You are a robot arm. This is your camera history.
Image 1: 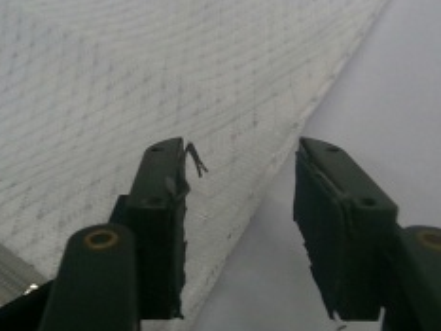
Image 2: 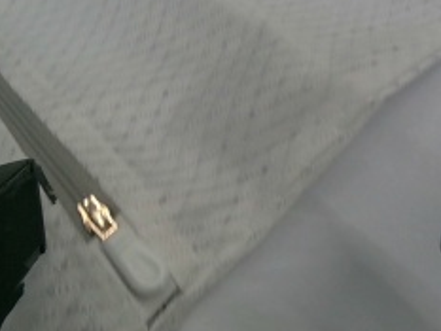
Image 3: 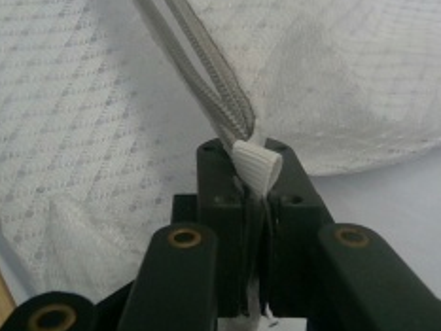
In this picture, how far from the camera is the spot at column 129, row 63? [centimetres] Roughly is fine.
14
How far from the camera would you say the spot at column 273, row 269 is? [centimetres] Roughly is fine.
8
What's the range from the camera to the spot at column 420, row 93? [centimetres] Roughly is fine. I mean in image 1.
15
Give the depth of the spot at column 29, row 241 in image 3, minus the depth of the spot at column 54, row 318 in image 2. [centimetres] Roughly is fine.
2
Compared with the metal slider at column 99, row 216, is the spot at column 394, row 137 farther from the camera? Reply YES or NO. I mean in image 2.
YES.
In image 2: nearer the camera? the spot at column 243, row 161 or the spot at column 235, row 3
spot at column 243, row 161
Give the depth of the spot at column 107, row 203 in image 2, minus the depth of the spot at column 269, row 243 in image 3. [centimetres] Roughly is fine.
3
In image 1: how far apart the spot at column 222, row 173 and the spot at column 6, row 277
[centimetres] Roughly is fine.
6
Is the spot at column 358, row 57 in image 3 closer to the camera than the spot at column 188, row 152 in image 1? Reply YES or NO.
NO.
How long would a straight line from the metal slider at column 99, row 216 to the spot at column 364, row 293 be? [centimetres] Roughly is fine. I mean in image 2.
8
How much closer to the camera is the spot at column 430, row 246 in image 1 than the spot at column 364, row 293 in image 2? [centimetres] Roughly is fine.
6
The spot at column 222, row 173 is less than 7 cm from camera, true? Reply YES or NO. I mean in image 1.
NO.
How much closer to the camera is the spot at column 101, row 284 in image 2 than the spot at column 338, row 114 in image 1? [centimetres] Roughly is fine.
4
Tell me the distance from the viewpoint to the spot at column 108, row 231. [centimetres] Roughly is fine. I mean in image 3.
12
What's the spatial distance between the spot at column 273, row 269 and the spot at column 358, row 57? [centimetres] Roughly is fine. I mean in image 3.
11
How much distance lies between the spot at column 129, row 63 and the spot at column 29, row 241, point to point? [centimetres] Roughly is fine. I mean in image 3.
7
